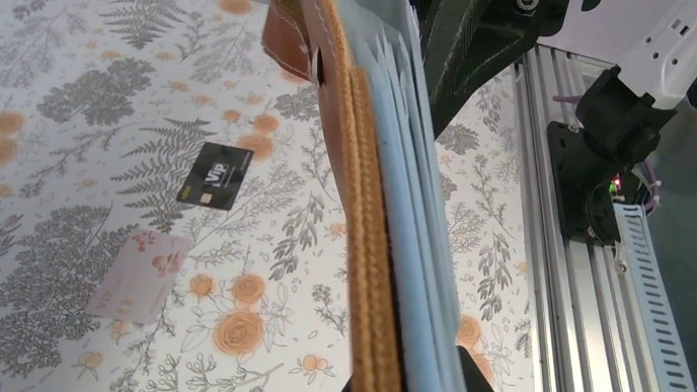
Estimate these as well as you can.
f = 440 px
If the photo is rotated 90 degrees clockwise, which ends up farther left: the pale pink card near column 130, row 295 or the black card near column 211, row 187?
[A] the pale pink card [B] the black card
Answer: [A]
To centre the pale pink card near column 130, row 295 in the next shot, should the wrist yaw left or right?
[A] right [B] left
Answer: [B]
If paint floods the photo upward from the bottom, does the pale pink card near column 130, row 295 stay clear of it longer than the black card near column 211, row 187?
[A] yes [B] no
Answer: [B]
